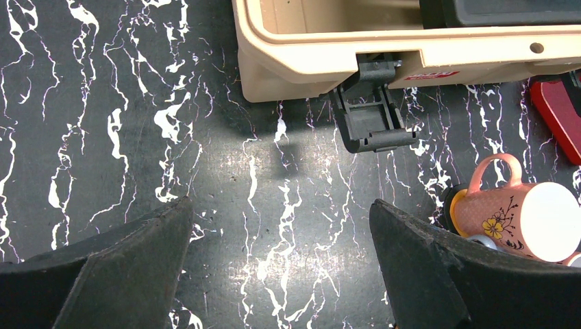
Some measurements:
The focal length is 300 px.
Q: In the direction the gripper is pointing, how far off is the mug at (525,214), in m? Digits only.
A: 0.070
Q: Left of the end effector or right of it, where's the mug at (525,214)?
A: right
